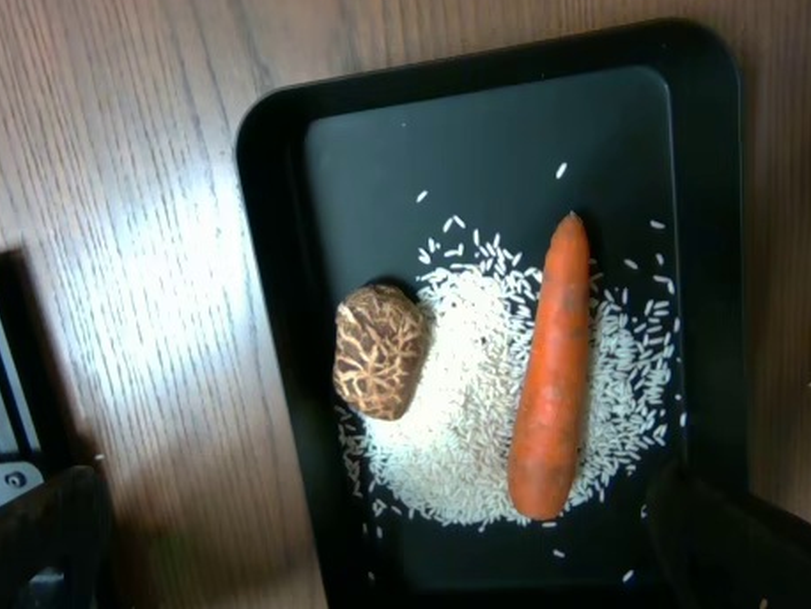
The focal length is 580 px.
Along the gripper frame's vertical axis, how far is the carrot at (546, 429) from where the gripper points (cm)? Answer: Go 9.1 centimeters down.
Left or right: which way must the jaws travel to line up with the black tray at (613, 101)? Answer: Right.
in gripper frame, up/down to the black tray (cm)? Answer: 3.9 centimeters up.
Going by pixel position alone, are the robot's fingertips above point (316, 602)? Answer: Yes.
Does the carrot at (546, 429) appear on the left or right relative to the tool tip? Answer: The answer is right.
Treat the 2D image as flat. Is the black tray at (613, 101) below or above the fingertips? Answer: The black tray at (613, 101) appears above the fingertips in the 2D image.
